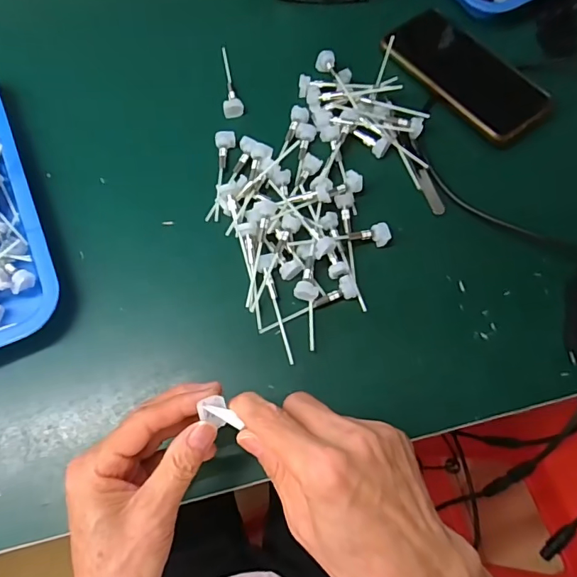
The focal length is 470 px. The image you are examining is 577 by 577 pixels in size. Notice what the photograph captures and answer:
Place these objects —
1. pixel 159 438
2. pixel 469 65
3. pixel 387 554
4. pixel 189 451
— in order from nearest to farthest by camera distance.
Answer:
1. pixel 387 554
2. pixel 189 451
3. pixel 159 438
4. pixel 469 65

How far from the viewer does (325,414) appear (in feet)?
0.830

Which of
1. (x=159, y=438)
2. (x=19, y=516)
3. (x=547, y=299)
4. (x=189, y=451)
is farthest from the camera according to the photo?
(x=547, y=299)

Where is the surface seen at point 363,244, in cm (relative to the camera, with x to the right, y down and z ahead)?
(6.2, -3.7, 40.7)

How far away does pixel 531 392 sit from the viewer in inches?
15.11

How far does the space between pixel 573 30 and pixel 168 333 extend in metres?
0.510

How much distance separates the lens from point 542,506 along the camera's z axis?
26.01 inches

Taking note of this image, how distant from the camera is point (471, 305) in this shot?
0.400 m

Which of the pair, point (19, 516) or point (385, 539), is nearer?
point (385, 539)

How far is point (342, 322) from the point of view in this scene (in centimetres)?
38.5

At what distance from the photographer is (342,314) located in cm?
38.7

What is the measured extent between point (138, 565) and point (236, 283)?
21.7 centimetres

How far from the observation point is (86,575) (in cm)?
22.8

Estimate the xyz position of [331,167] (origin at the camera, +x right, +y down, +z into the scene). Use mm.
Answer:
(37, -111, 433)

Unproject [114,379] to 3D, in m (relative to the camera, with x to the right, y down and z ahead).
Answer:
(-0.137, 0.072, 0.355)

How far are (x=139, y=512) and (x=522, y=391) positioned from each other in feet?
0.985

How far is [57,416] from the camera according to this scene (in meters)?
0.345

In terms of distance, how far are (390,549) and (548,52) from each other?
519 millimetres

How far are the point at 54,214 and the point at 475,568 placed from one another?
39.9cm

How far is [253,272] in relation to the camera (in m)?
0.385

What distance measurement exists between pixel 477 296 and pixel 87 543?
0.334m

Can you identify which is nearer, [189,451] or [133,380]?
[189,451]
